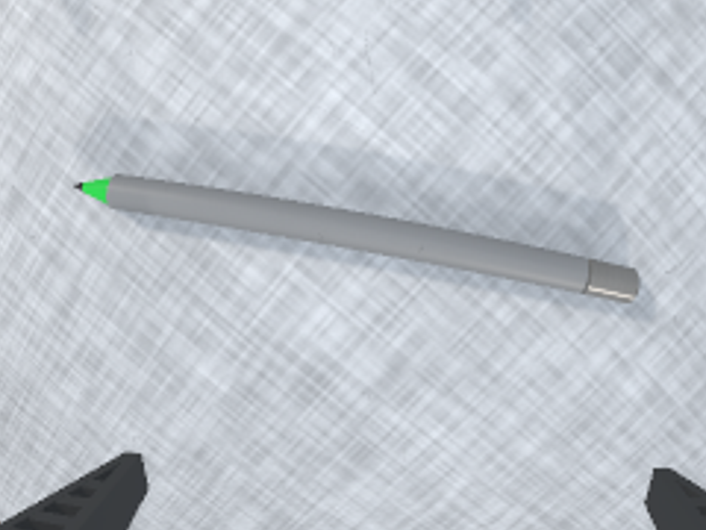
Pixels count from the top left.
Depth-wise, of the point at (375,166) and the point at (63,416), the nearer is the point at (375,166).
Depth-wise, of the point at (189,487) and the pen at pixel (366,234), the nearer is the pen at pixel (366,234).
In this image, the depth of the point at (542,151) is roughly 13.0 centimeters.
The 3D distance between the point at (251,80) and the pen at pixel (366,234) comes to 4.6 centimeters.
